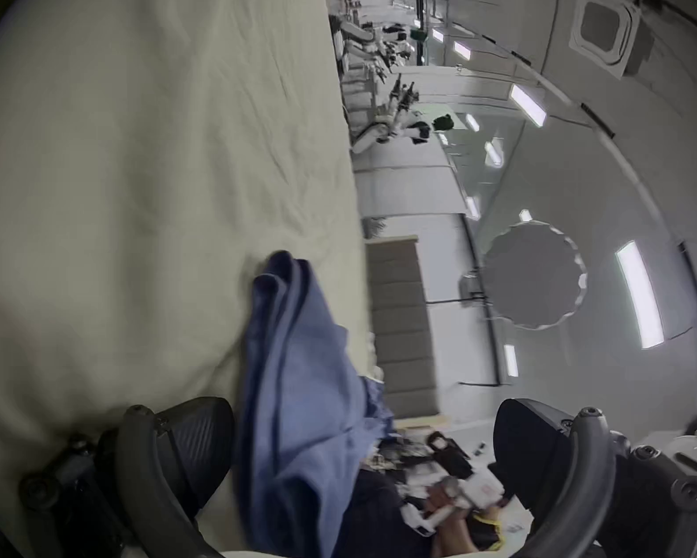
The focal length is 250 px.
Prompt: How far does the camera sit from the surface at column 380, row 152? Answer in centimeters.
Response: 387.8

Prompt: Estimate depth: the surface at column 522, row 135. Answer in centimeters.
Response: 552.6

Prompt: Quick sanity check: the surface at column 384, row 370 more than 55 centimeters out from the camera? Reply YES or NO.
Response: YES

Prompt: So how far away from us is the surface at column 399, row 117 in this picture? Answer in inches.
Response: 84.9

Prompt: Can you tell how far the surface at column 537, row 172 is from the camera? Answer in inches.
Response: 205.6

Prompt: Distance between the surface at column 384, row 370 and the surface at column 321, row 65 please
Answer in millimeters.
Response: 1315

